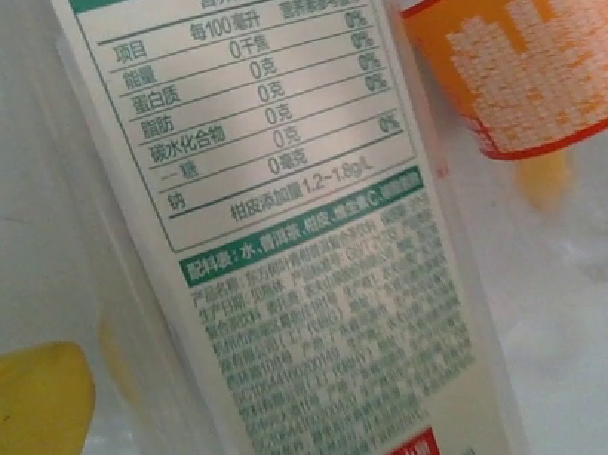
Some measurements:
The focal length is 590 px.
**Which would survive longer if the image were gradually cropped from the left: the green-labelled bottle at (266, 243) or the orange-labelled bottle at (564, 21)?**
The orange-labelled bottle.

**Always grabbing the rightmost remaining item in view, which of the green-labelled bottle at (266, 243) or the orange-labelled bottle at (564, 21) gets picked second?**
The green-labelled bottle.

